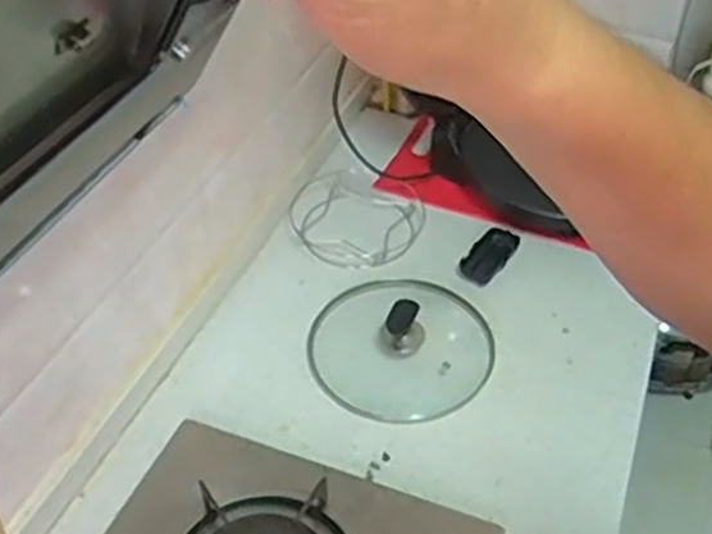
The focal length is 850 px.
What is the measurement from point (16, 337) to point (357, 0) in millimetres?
721

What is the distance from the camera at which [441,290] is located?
1.169m

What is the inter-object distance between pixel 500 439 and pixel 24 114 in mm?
628

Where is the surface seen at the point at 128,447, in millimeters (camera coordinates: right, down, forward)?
(-263, 210, 1005)

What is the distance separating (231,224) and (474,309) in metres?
0.347

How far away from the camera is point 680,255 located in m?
0.310

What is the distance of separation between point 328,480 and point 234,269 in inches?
14.55

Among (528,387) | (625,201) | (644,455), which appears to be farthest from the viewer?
(644,455)

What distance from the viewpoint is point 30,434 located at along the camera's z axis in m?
0.878

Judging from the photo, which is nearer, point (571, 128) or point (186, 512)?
point (571, 128)

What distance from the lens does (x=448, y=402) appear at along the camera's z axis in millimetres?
1040

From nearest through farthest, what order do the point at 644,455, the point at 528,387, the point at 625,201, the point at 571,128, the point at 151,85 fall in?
the point at 571,128 → the point at 625,201 → the point at 151,85 → the point at 528,387 → the point at 644,455

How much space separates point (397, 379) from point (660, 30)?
2.596ft

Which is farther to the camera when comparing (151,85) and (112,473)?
(112,473)

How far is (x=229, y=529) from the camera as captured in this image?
2.955 ft

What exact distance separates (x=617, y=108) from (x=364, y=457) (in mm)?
778

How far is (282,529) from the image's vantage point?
902 mm

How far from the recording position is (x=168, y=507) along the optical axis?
922mm

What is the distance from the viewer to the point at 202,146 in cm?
105.0

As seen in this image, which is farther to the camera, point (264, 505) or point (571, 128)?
point (264, 505)

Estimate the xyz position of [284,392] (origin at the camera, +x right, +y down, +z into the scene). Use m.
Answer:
(-0.087, 0.154, 1.054)

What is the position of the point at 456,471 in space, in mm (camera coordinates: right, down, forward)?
(115, 233, 966)

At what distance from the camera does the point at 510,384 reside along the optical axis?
1.048 meters
